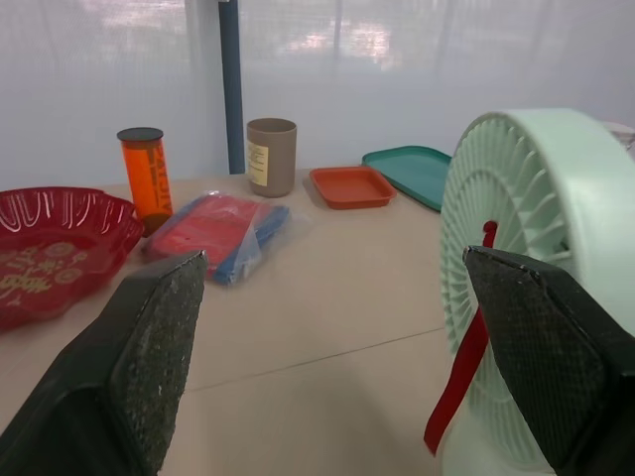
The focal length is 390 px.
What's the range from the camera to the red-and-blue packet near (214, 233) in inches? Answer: 16.8in
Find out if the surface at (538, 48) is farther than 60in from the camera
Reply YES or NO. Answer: NO
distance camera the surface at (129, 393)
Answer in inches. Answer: 2.3in
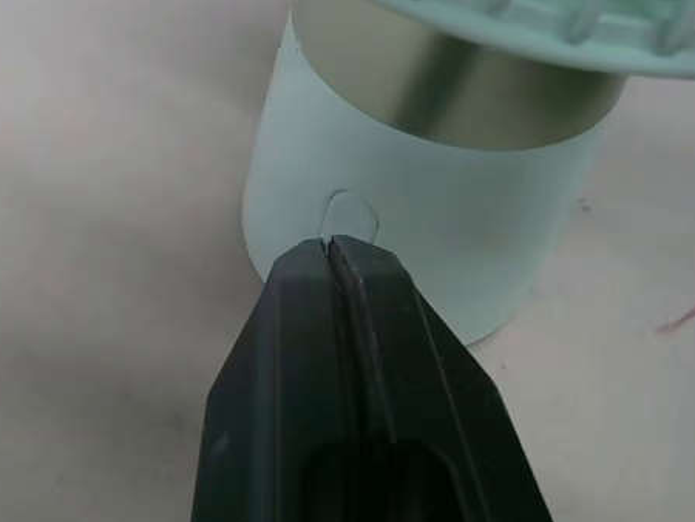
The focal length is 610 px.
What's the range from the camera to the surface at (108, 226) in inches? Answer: 5.6in
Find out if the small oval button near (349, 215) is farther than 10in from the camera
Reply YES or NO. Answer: NO
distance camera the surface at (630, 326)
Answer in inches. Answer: 6.1in
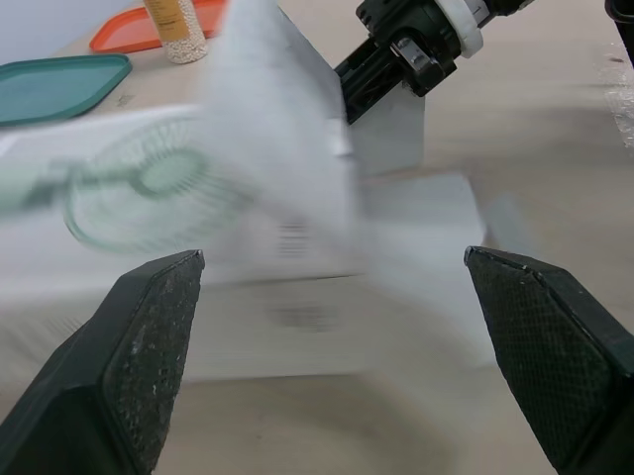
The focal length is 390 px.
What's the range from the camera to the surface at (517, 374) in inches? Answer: 3.1in
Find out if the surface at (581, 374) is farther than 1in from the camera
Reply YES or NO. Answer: YES
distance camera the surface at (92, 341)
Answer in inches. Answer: 2.4in
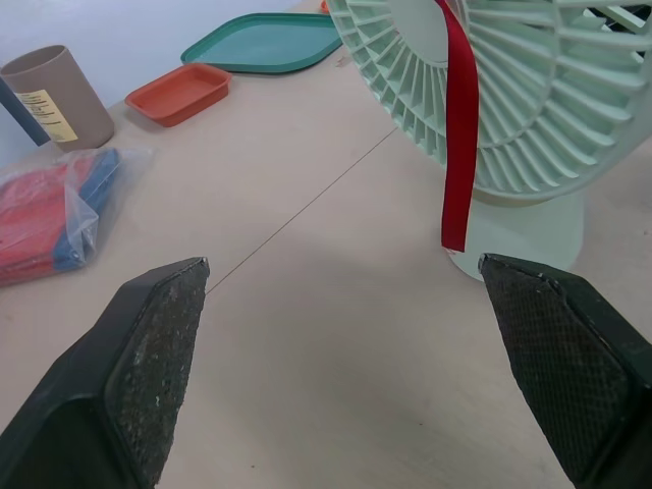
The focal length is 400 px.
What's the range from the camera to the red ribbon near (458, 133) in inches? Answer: 5.8in
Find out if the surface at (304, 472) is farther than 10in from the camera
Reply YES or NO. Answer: NO
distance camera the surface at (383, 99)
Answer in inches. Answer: 8.1in
